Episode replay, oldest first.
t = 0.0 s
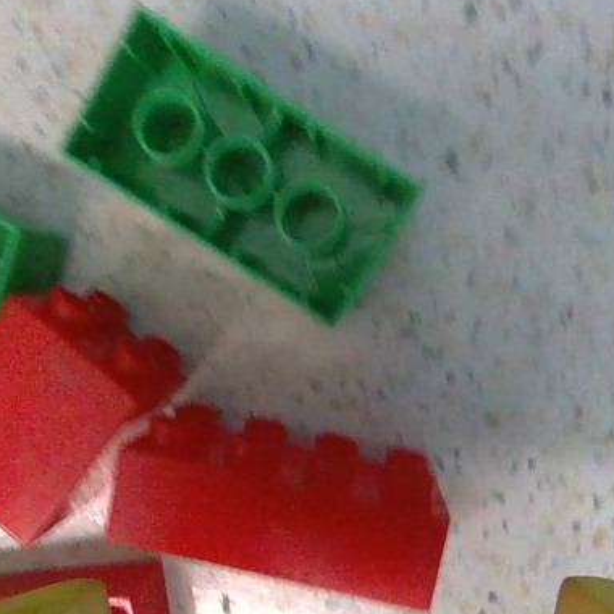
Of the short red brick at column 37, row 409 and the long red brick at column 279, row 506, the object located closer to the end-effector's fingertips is the long red brick.
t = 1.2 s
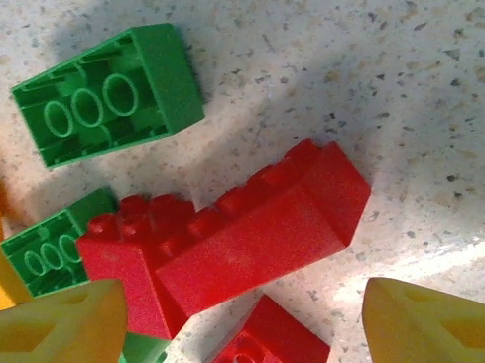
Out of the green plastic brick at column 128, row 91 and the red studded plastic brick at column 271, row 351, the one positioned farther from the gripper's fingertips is the green plastic brick.
